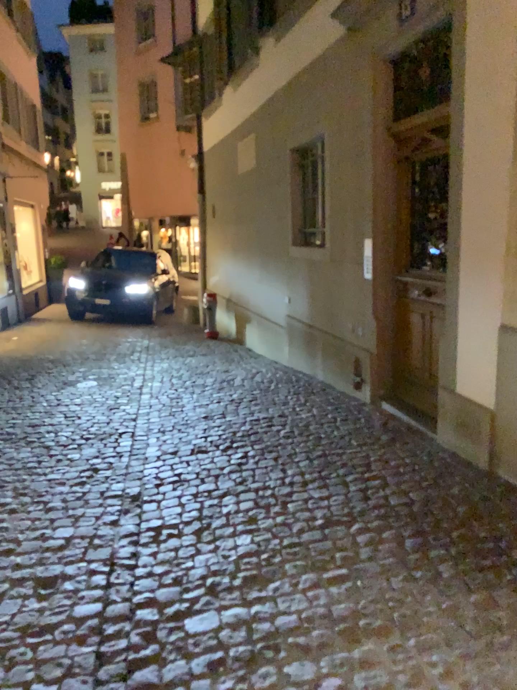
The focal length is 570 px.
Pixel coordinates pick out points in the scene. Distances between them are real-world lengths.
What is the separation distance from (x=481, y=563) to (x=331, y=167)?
3389 millimetres

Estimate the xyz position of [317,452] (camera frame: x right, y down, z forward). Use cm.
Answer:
(38, 72, 356)

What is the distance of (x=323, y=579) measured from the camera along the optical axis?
2.20 m

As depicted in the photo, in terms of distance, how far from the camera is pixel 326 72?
462 centimetres

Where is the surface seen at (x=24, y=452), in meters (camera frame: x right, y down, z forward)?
(-1.61, 0.80, 3.91)

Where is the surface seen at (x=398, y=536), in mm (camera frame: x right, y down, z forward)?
(611, 860, 2455)

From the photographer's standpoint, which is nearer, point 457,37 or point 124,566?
point 124,566

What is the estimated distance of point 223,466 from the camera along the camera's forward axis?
3477 millimetres

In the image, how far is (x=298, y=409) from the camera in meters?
4.54

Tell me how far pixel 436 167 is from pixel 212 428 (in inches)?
94.2

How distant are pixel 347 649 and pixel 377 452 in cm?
175

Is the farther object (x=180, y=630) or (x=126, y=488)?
(x=126, y=488)

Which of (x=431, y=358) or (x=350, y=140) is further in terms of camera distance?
(x=350, y=140)

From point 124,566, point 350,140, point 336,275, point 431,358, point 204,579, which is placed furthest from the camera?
point 336,275

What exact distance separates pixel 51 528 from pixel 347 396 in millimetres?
2762

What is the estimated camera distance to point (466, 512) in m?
2.61

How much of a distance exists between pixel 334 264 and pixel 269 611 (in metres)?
3.42

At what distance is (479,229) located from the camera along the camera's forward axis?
3004 mm

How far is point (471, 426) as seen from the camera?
3.15m

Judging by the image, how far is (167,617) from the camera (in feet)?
6.77

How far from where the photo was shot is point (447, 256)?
3.21 metres

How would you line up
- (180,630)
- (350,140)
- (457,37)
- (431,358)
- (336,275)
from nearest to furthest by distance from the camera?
(180,630) < (457,37) < (431,358) < (350,140) < (336,275)

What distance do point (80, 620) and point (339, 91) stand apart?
4019mm
